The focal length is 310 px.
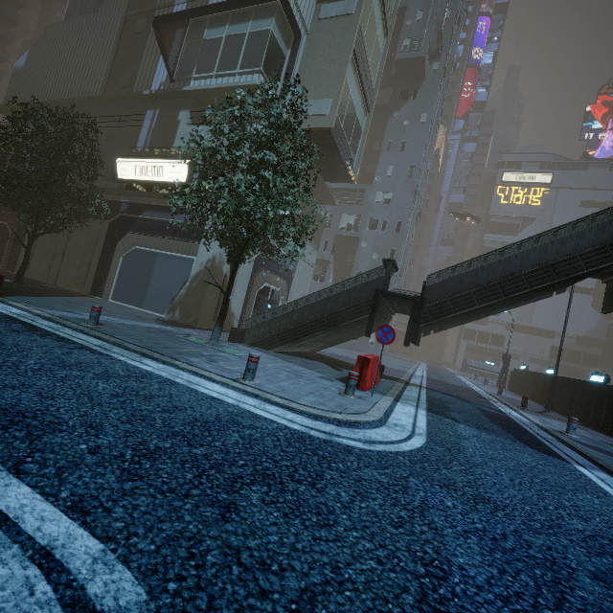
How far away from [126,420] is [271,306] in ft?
57.2

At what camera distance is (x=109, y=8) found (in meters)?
20.6

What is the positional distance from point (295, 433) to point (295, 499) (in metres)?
1.51

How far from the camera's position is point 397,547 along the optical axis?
7.51 ft

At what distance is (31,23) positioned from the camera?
74188 millimetres

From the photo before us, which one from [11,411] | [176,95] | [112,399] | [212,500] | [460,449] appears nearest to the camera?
[212,500]

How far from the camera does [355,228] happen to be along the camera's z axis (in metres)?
33.8

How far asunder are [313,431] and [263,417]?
74 cm

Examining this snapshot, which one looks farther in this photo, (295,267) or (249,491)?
(295,267)

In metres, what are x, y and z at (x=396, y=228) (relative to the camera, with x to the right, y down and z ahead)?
(9.41, -8.21, 32.22)

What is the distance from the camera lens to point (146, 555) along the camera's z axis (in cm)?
170

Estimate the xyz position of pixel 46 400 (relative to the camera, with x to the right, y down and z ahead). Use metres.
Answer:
(-2.77, 1.00, 3.26)

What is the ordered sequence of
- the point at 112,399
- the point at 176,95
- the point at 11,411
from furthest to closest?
the point at 176,95 → the point at 112,399 → the point at 11,411

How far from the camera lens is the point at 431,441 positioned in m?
5.30

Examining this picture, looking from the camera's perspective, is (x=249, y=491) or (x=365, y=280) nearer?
(x=249, y=491)

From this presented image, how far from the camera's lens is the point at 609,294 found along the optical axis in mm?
11945

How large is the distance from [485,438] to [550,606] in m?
4.99

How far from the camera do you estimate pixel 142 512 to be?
79.0 inches

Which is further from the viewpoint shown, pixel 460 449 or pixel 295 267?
pixel 295 267

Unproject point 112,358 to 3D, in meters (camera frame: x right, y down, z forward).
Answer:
(-3.52, 0.95, 5.55)

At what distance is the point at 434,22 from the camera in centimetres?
3203

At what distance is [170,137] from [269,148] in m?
10.1

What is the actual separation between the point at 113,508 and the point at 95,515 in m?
0.11
